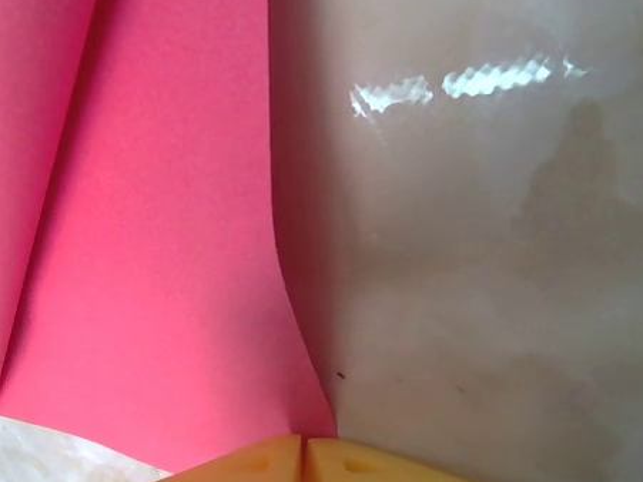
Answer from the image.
Tell me the distance from the viewpoint to the point at column 206, row 469. Use a full sentence.
Answer: In this image, the depth of the point at column 206, row 469 is roughly 7.6 cm.
What is the direct line distance between the point at column 505, row 341 and the point at column 345, row 404? Use a full sentence.
Answer: The vector from the point at column 505, row 341 to the point at column 345, row 404 has a length of 2.7 cm.
Quick one: depth of the point at column 345, row 404? Use a full sentence.
Answer: In camera coordinates, the point at column 345, row 404 has a depth of 8.2 cm.
Not the pixel distance, the real one: how far is the point at column 268, row 280 from the point at column 109, row 6? Use a full sentence.
Answer: Going straight from the point at column 268, row 280 to the point at column 109, row 6 covers 4.3 cm.
Determine the distance from the point at column 158, row 100 to the point at column 369, row 411. Use a full sentence.
Answer: The distance of the point at column 158, row 100 from the point at column 369, row 411 is about 5.3 cm.
What distance separates the point at column 369, row 411 from the camera? Use a full sentence.
Answer: Seen from the camera, the point at column 369, row 411 lies at a depth of 8.0 cm.
At what distance from the camera does the point at column 505, row 341 appear? Use a full sentence.
Answer: The point at column 505, row 341 appears at a camera distance of 6.7 cm.
